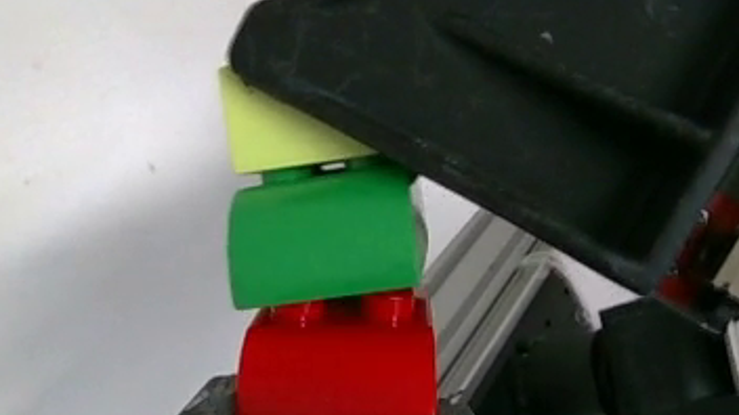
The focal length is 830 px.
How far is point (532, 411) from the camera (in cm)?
51.9
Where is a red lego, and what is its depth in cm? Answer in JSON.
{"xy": [339, 376], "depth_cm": 13.4}
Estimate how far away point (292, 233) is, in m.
0.135
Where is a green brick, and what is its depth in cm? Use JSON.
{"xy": [315, 233], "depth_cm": 13.5}
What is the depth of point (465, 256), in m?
0.567
